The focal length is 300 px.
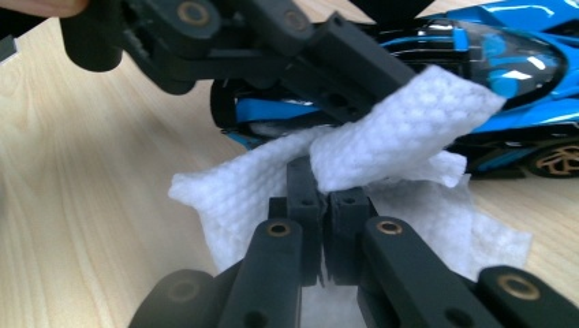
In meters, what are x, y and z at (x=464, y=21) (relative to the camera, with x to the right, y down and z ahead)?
(0.064, -0.052, 0.107)

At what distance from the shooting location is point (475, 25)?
0.340 ft

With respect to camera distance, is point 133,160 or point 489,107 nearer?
point 489,107

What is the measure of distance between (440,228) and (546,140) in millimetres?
39

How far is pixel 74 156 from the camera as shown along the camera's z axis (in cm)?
17.1

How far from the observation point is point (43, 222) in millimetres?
149

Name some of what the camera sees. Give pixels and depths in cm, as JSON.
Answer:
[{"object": "white wet wipe", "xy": [396, 137], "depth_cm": 6.5}]

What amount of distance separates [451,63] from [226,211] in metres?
0.082

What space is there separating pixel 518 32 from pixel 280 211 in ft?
0.343

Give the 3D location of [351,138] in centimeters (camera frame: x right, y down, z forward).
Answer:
(1.5, -0.6, 7.2)

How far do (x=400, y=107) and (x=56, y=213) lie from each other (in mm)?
171

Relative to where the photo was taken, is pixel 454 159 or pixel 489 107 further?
pixel 454 159

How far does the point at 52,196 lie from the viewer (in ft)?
0.518

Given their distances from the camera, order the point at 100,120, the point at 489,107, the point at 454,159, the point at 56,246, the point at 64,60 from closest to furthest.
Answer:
1. the point at 489,107
2. the point at 454,159
3. the point at 56,246
4. the point at 100,120
5. the point at 64,60

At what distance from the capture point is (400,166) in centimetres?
7.0

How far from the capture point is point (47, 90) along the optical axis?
0.732ft

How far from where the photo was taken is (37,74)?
9.57 inches

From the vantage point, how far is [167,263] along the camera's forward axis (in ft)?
0.388
